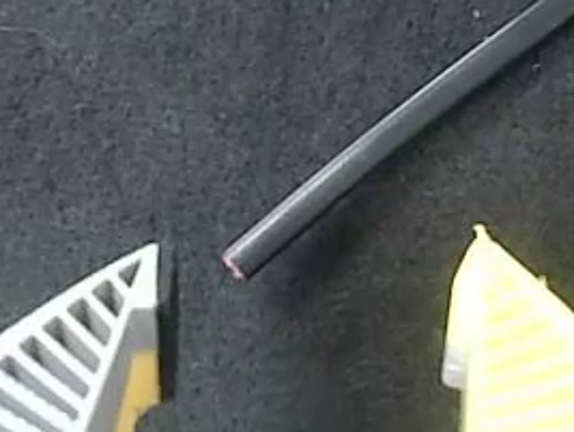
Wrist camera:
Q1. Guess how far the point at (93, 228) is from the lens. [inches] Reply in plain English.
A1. Roughly 5.9 inches from the viewpoint.

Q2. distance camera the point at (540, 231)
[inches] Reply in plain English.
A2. About 5.5 inches.

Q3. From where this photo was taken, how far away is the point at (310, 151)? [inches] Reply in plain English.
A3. Around 5.8 inches.

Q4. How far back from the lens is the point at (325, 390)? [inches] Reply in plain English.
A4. The point at (325, 390) sits about 5.6 inches away.

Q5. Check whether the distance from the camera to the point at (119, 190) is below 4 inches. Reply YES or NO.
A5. NO.

